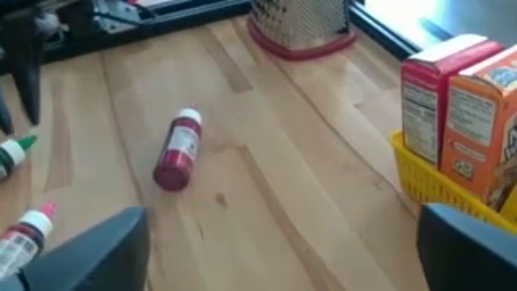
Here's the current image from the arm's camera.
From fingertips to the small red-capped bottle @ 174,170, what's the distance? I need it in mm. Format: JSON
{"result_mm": 379}
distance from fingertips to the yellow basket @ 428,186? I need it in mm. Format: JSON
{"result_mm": 343}
